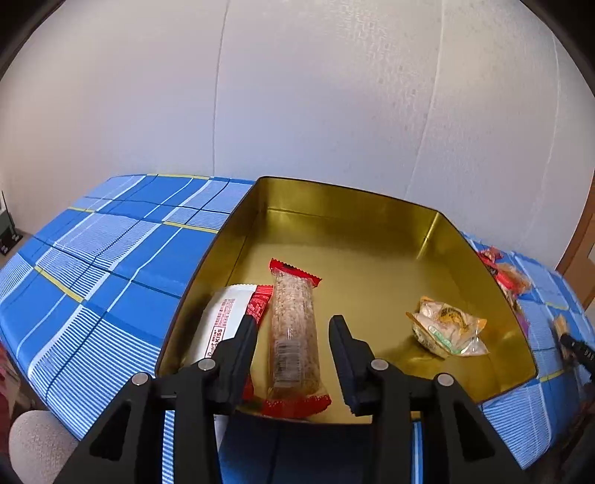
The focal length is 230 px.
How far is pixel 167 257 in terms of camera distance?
0.733ft

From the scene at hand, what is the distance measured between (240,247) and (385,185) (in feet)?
1.03

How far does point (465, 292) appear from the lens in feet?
0.73

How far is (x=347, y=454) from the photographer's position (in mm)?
101

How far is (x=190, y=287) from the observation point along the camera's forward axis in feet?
0.42

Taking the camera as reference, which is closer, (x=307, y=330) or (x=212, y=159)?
(x=307, y=330)

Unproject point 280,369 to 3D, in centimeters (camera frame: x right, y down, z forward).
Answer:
(-0.7, 6.1, 11.7)

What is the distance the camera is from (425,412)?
60 millimetres

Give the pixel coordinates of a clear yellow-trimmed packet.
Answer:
(446, 328)

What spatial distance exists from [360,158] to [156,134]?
432 millimetres

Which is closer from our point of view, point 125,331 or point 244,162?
point 125,331

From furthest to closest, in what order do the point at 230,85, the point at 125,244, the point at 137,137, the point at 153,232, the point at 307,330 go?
the point at 137,137 → the point at 230,85 → the point at 153,232 → the point at 125,244 → the point at 307,330

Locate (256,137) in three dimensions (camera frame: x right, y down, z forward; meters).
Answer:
(-0.070, -0.228, 0.381)

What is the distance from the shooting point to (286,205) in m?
0.32

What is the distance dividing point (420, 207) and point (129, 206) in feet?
1.51

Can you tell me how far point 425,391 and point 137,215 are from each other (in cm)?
37.9

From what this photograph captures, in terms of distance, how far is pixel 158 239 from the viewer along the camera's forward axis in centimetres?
24.6

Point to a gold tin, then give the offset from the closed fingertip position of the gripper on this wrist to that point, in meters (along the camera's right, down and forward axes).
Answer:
(371, 222), offset (0.114, -0.090, 0.188)

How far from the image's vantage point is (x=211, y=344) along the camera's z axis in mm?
128
